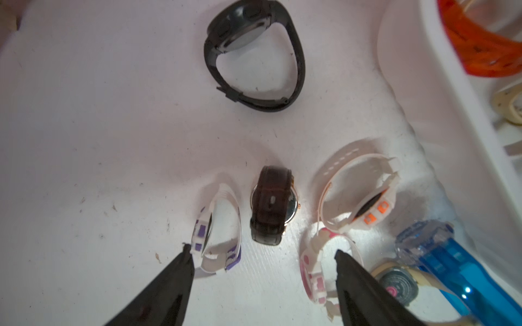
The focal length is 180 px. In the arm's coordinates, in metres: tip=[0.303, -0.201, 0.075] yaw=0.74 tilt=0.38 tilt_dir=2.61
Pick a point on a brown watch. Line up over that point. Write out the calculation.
Brown watch: pixel (271, 205)
Going straight down, the gripper lands at: (270, 213)
Offset right in the image ≈ 0.005 m
Offset up in the image ≈ 0.028 m
Image right, in the arm's axes = (cos(yaw), sin(yaw)) = (cos(0.74), sin(0.74)) = (0.738, 0.674)
Image up, in the arm's axes = (-sin(yaw), cos(yaw)) = (-0.674, 0.738)
Move = offset right × image right + offset up × image up = 0.005 × (0.738, 0.674) + 0.028 × (-0.674, 0.738) = (-0.015, 0.024) m
Target = tip + move = (0.303, -0.201) + (-0.015, 0.024) = (0.288, -0.177) m
Length of the move = √((-0.015)² + 0.024²) = 0.028 m
Already lined up (within 0.02 m)? 0.028 ≥ 0.02, so no
